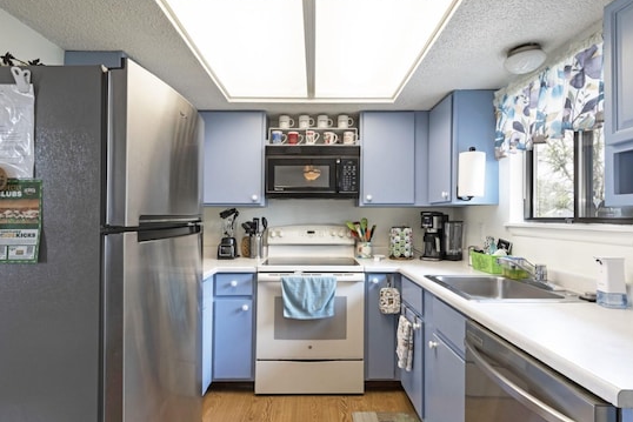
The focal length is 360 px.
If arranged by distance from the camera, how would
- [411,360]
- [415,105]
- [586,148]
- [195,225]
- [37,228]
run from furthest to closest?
[415,105], [411,360], [586,148], [195,225], [37,228]

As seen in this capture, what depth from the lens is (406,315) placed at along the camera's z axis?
90.4 inches

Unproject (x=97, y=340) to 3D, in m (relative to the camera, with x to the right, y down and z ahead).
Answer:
(-0.55, 0.32, 0.89)

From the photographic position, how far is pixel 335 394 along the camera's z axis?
2479 millimetres

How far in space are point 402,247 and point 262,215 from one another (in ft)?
3.93

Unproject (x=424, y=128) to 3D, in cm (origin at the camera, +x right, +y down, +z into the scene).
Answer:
(84, -64, 279)

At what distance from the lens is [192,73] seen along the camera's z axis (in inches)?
80.4

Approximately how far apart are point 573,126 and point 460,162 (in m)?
0.72

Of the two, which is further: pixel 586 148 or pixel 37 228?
pixel 586 148

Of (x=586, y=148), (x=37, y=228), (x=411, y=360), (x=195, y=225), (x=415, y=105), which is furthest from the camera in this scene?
(x=415, y=105)

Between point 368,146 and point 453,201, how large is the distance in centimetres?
77

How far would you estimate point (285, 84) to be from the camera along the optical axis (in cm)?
235

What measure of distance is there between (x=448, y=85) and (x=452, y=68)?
27 centimetres

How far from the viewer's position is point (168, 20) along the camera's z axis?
58.2 inches

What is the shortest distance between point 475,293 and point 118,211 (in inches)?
73.0

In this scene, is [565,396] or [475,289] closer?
[565,396]

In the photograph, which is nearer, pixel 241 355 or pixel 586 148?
pixel 586 148

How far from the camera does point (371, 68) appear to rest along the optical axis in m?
2.19

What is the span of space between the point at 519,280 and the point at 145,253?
1.80 meters

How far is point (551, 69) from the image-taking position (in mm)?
1755

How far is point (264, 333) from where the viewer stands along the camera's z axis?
96.2 inches

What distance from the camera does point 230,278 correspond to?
247 cm

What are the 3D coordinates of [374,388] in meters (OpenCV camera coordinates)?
(0.41, 1.26, 2.57)
